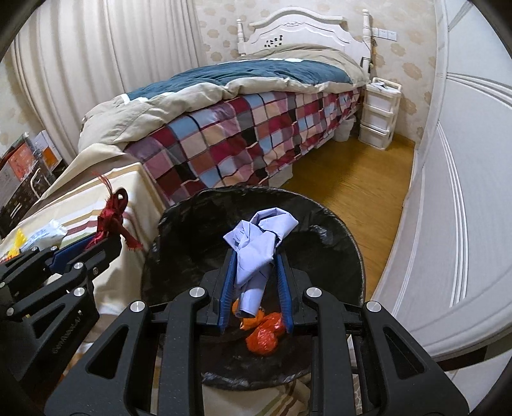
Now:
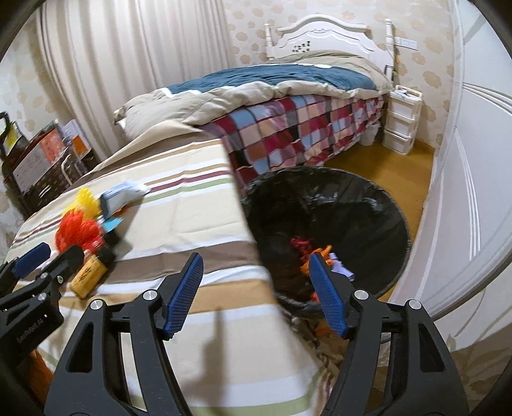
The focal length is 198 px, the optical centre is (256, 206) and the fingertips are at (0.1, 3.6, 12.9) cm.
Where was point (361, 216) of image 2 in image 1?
[310, 248]
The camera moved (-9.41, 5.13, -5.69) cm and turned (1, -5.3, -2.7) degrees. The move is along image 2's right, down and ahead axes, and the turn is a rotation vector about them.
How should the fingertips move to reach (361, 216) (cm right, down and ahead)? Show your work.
Match in image 1: (310, 248)
Lens distortion: significant, but it mostly cancels in the depth
Corrected for the turn = (310, 248) rotated by (-1, 5.3, 2.7) degrees = (328, 256)
Shift in y = 256 - 216 = 40 px
Pixels from centre = 256 - 206 = 50 px
Depth = (focal length * move down - pixels from centre * move ahead) / shift = (198 * 5.13 - 50 * (-5.69)) / 40 = (1015.74 - (-284.5)) / 40 = 1300.24 / 40 = 32.5 cm
Right of the camera ~ 19.2 cm
Down from the camera ~ 1.9 cm
Offset = (right, down, depth) - fingertips = (19.2, 1.9, 32.5) - (0.1, 3.6, 12.9) = (19.1, -1.7, 19.6) cm
Between the fingers? no
